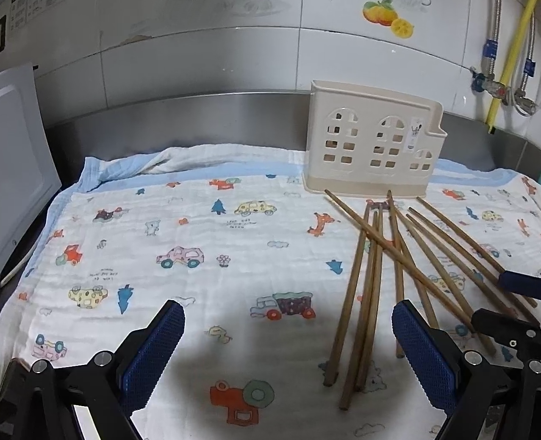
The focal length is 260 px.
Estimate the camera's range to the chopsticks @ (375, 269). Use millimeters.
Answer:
240 millimeters
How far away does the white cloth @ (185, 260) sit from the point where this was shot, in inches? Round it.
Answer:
10 inches
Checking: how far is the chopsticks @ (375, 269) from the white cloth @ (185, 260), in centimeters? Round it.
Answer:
19 centimeters
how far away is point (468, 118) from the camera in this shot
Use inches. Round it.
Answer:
16 inches
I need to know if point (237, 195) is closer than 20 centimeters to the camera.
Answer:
no
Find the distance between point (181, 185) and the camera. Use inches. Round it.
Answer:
14 inches
